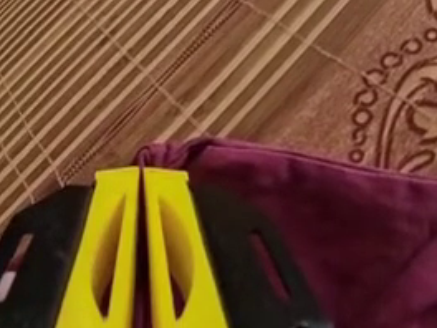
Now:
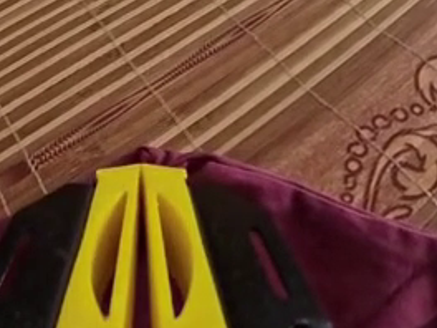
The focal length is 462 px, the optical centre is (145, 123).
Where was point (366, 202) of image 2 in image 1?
[379, 156]
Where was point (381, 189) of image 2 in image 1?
[396, 137]
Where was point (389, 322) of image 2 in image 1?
[404, 294]
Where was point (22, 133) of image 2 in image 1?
[53, 155]
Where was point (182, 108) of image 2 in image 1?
[186, 96]
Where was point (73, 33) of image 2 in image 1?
[89, 52]
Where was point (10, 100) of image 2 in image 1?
[42, 128]
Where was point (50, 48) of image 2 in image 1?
[71, 72]
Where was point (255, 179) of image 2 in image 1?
[250, 156]
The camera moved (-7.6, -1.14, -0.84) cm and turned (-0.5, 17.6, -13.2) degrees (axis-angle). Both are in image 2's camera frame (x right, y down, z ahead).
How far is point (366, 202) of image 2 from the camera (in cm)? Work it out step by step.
In image 1: (379, 156)
Lens distortion: too large to triangulate
Depth by eye ~ 21.6 cm
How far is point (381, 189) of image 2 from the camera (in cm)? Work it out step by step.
In image 1: (396, 137)
Lens distortion: too large to triangulate
Depth by eye ~ 21.8 cm
